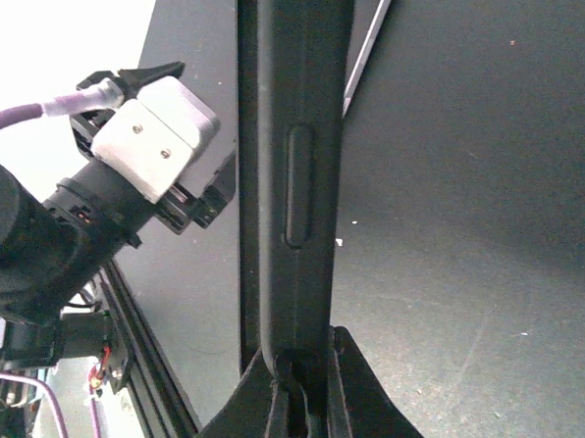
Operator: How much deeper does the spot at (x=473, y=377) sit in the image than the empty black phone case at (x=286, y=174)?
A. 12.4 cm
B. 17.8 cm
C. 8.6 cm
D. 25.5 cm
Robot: A. 12.4 cm
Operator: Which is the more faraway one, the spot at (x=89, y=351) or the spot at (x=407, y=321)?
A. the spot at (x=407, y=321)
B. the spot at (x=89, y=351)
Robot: B. the spot at (x=89, y=351)
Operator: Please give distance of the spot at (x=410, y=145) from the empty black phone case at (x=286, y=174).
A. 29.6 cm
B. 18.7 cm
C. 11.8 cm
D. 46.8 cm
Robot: B. 18.7 cm
